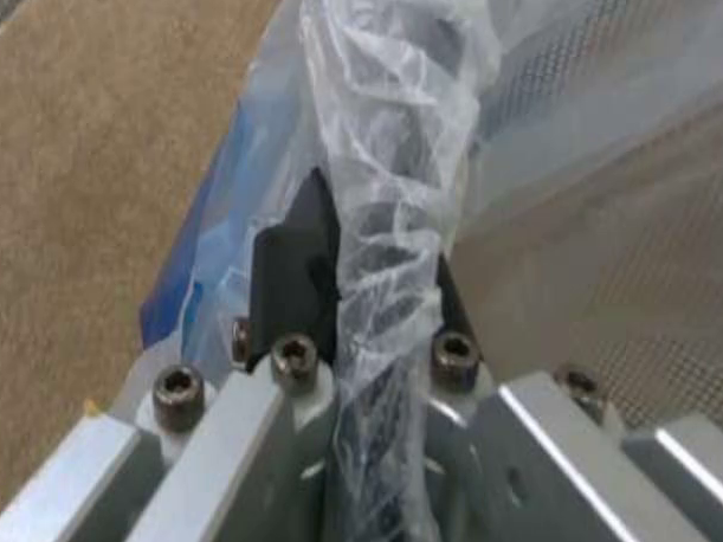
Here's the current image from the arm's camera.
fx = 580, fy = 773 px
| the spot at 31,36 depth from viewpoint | 0.461 meters |
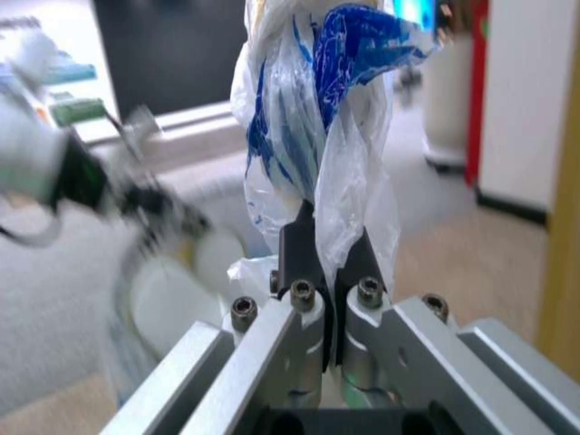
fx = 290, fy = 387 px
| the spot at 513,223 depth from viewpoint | 0.999 meters |
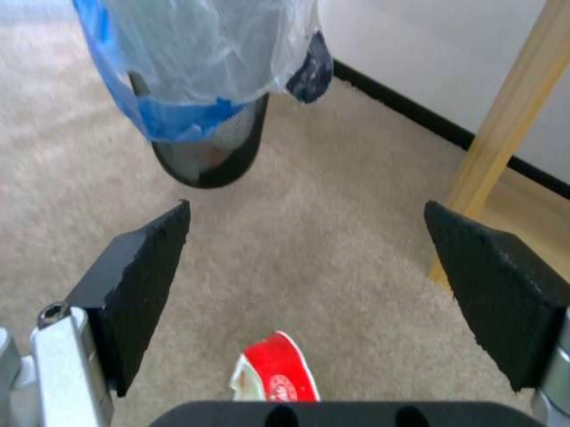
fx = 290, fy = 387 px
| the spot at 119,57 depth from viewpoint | 0.260 meters |
